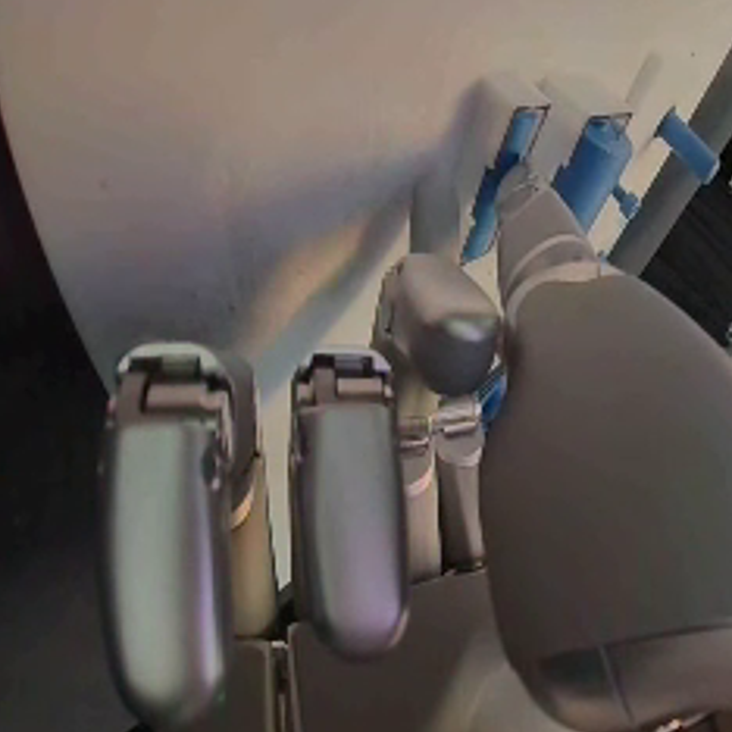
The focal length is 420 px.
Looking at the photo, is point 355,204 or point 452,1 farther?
point 355,204

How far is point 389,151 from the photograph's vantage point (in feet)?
0.350

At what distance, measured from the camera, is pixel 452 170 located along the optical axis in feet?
0.415

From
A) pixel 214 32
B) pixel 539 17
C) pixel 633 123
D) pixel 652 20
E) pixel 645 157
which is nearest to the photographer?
pixel 214 32

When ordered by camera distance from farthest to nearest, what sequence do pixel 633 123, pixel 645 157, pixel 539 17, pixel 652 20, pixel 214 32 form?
pixel 645 157
pixel 633 123
pixel 652 20
pixel 539 17
pixel 214 32

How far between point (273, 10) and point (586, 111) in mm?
102

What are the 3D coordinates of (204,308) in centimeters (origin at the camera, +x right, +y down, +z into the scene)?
(-4.1, -1.1, 10.5)

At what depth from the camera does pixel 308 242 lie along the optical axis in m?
0.112

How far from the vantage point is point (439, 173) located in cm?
12.4

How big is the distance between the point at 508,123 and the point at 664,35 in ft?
0.405

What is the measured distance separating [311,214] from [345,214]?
11mm

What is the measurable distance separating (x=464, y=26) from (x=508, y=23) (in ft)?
0.056

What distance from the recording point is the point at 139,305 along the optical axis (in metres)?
0.091

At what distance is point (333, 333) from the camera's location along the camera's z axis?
0.147m

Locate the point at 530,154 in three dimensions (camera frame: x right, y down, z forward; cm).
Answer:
(5.2, -5.6, 12.3)

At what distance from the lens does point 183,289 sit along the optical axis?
0.317 feet

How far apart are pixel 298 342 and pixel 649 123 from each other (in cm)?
20.6

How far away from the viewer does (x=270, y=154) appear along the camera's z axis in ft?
0.288

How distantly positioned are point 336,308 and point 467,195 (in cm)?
5.2

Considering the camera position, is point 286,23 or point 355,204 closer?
point 286,23

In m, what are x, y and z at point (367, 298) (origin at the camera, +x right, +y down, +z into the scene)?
(0.000, -0.019, 0.146)

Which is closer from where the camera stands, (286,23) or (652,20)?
(286,23)

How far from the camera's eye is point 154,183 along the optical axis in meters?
0.076
